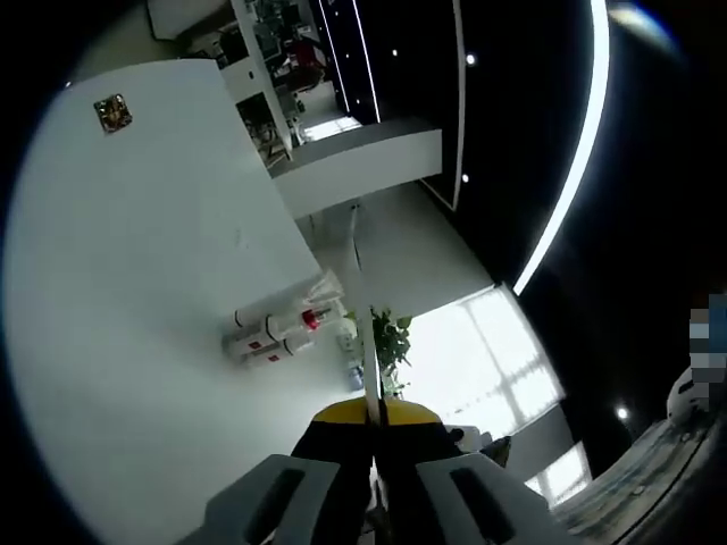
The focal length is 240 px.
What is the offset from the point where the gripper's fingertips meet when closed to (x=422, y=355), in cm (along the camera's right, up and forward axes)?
(51.2, -68.4, 232.9)

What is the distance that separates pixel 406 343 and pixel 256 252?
88.4cm

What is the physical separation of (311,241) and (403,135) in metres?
1.898

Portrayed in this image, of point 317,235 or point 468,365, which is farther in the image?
point 317,235

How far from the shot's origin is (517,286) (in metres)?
2.259

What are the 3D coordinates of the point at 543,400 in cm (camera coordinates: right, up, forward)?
(188.5, -126.0, 195.6)

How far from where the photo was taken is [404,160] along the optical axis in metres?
2.594

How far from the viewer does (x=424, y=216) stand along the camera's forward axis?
3363 millimetres

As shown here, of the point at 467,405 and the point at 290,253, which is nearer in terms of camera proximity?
the point at 290,253

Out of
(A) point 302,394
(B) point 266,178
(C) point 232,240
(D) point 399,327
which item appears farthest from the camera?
(D) point 399,327

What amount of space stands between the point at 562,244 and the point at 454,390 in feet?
5.957

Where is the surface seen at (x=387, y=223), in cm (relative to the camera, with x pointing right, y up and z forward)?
(19.7, 91.5, 335.6)

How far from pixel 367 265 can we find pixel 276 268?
2.436 metres

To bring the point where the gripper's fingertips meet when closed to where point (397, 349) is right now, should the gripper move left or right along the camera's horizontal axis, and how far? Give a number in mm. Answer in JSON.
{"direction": "right", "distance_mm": 116}

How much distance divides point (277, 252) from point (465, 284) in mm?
2518

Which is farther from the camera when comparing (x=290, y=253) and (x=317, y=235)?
(x=317, y=235)

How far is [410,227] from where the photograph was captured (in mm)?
3274

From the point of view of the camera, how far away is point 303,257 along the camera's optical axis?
3.423 feet

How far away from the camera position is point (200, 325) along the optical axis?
24.3cm

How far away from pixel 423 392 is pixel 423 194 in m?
2.901

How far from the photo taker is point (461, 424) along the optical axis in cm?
202.9

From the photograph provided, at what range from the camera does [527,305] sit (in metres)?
2.508

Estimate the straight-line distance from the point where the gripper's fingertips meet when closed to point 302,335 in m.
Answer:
0.223

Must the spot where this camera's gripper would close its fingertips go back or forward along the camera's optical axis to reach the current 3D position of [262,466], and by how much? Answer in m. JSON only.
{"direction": "back", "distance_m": 0.074}

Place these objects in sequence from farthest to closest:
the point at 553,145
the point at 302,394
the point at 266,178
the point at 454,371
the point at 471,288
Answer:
1. the point at 471,288
2. the point at 454,371
3. the point at 553,145
4. the point at 266,178
5. the point at 302,394

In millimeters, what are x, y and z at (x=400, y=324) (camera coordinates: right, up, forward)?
(139, -197, 1257)

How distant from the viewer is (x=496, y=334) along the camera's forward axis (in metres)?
2.434
